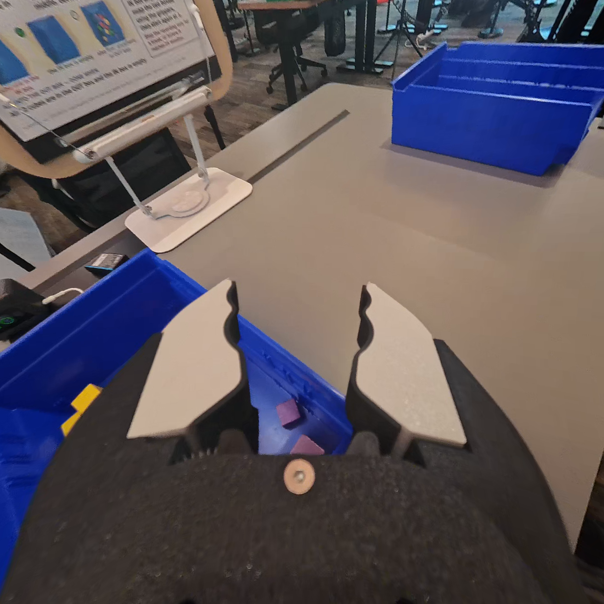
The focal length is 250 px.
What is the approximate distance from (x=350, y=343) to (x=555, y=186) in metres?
0.414

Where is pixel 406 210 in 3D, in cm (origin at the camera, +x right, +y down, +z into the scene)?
(16.8, -14.7, 40.9)

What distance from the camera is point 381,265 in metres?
0.356

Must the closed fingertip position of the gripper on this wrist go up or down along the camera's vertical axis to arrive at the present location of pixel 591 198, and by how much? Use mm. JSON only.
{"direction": "up", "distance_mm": 141}

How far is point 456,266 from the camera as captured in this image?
33.8 centimetres

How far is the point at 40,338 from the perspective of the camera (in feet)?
0.813

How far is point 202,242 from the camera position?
17.17 inches

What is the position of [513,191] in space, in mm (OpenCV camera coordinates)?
(333, -174, 399)

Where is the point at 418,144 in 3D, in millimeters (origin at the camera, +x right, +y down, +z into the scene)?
(225, -303, 489)

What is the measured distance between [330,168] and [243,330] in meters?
0.419

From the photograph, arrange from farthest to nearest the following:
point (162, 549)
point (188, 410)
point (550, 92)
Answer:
point (550, 92) > point (188, 410) > point (162, 549)

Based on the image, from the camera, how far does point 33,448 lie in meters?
0.235

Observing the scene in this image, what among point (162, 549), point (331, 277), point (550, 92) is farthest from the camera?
point (550, 92)

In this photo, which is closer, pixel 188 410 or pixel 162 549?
pixel 162 549

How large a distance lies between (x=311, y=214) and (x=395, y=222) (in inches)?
5.45

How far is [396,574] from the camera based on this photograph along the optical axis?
3.9 cm

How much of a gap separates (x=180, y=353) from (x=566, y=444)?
1.054 feet

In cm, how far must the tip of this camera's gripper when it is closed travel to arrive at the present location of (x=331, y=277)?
21.9

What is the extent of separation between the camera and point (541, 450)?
220 millimetres

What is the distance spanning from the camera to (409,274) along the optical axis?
34.1cm

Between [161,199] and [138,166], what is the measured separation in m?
0.748

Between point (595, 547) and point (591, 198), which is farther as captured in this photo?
point (591, 198)

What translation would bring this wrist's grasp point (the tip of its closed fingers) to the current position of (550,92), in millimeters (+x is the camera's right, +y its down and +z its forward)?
(457, -376, 322)

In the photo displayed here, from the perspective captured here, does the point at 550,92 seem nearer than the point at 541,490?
No

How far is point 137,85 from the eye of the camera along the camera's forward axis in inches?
12.99

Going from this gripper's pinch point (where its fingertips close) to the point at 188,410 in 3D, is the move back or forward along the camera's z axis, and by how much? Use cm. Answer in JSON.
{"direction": "back", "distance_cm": 7.9}

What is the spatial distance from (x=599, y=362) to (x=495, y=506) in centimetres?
32.8
